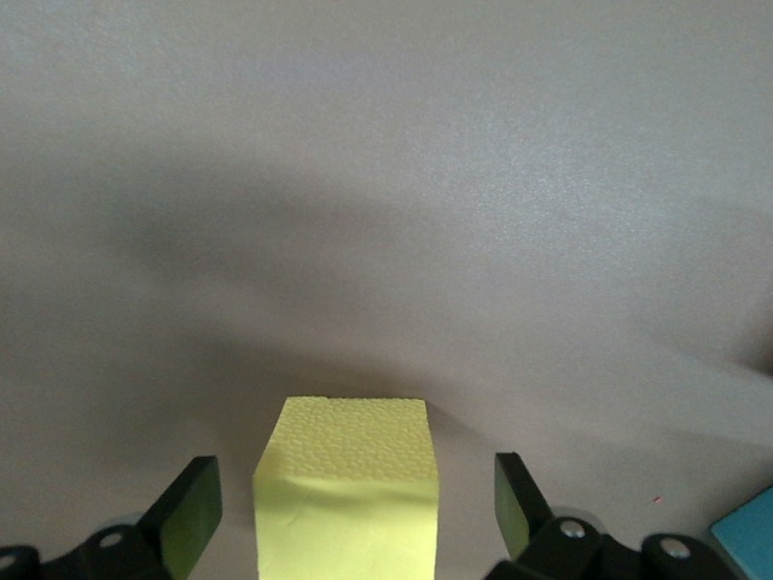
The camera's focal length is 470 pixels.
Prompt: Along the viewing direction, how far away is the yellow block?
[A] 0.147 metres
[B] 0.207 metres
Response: [A]

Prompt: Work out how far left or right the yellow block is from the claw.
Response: 0.003 metres left

